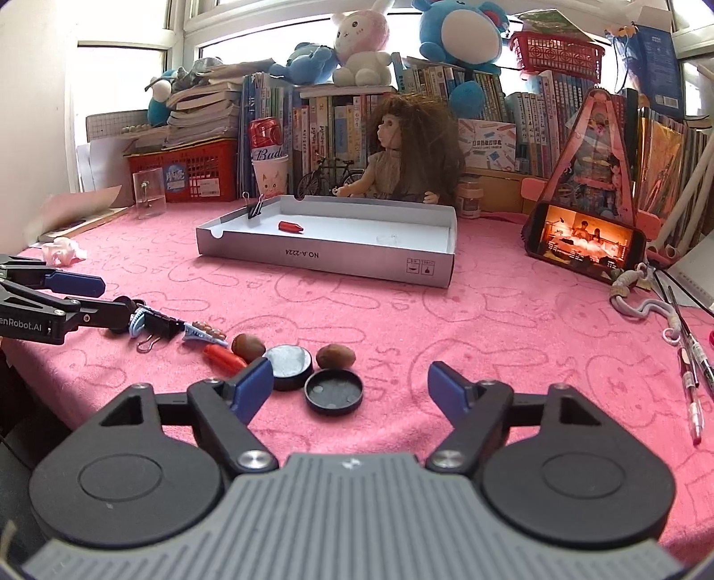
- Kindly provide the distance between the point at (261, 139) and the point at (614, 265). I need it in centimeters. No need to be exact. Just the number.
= 65
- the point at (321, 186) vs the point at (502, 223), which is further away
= point at (321, 186)
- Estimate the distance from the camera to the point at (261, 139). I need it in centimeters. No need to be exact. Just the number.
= 61
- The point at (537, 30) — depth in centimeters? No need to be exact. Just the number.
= 45
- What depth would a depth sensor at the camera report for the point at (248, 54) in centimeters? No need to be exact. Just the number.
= 81
